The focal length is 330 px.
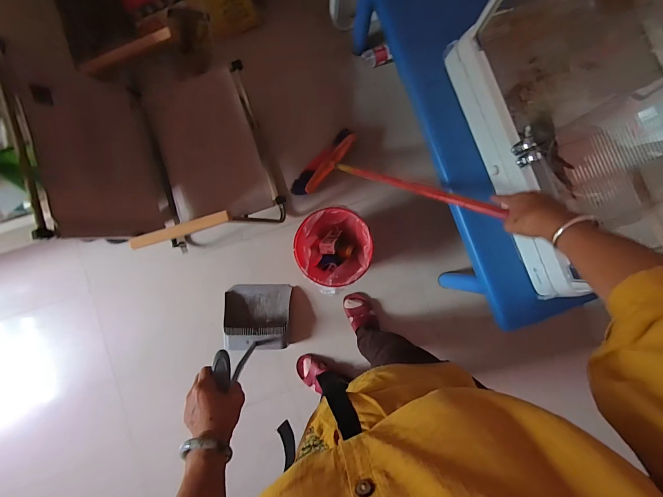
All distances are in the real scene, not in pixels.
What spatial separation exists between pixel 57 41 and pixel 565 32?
1288 mm

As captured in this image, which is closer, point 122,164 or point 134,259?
point 122,164

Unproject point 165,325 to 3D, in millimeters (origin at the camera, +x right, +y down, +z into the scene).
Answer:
(-725, 339, 1438)

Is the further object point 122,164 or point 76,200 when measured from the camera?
point 122,164

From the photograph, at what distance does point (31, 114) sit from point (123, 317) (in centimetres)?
78.8

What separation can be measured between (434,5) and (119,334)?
158.0 cm

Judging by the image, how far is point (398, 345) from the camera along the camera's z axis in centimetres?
86.3

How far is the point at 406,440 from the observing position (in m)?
0.260

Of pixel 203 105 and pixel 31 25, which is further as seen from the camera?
pixel 203 105

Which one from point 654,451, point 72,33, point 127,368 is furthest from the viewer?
point 127,368

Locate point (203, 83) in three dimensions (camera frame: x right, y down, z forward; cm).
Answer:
(-40.0, -51.7, 102.2)

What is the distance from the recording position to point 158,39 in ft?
2.809

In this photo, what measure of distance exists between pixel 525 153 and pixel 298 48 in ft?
3.453

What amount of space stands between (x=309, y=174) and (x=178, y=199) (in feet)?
1.583

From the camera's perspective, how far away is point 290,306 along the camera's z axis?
124.8 cm

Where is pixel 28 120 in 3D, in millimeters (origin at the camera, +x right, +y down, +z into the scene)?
(-656, -278, 710)

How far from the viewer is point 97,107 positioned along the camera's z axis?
2.885ft

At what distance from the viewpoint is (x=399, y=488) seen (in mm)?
231

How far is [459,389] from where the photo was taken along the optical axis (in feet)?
0.971

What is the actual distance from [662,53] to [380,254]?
3.180ft

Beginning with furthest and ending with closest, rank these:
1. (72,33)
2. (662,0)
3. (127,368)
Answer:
(127,368) > (72,33) > (662,0)

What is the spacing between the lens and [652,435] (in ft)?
0.727

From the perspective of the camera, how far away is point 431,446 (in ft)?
0.812
